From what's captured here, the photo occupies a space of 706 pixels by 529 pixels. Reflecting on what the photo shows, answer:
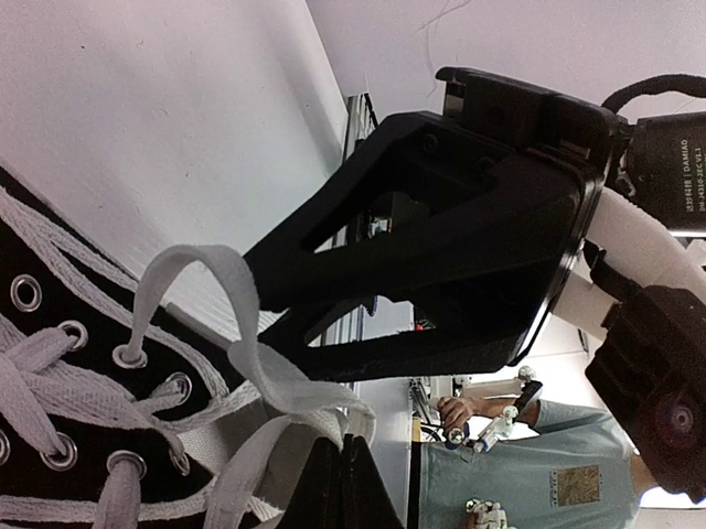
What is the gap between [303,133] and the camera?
372 millimetres

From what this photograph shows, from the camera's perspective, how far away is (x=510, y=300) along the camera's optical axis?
11.4 cm

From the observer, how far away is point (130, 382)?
72 mm

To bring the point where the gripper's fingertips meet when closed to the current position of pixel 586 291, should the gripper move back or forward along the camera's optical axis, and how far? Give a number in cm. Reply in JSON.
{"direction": "forward", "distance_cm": 3.0}

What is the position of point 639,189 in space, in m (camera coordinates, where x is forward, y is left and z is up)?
(0.124, -0.126, 0.029)

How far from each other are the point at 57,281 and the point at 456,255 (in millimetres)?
93

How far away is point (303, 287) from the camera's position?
0.07m

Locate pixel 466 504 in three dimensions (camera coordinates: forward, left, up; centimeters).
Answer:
(80.3, -32.0, -64.4)

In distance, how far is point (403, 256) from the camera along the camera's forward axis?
7.6 cm

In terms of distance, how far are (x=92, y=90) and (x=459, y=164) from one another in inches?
5.95

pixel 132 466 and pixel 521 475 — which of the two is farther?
pixel 521 475

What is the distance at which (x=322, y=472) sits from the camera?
72 millimetres

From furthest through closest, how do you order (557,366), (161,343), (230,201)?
(557,366) > (230,201) > (161,343)

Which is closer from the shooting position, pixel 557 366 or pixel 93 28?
pixel 93 28

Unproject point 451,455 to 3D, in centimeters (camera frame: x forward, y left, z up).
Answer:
(93.7, -30.7, -56.2)

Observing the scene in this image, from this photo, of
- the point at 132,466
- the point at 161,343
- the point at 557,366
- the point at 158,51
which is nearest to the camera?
the point at 132,466

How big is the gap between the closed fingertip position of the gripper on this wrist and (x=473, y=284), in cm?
6.8

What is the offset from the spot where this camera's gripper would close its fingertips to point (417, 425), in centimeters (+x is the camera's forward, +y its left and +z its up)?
(87.0, -20.5, -41.7)

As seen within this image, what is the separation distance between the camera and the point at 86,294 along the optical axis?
78 mm

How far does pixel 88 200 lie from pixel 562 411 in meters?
1.19

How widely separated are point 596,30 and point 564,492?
3.418 ft

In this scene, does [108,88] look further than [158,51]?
No

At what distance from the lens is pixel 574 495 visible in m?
0.72

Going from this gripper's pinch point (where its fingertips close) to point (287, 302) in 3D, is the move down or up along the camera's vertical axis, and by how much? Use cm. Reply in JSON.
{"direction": "up", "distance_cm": 4.3}

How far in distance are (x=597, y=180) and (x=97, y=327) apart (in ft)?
0.46

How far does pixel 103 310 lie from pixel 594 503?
1.14 meters

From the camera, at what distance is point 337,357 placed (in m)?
0.10
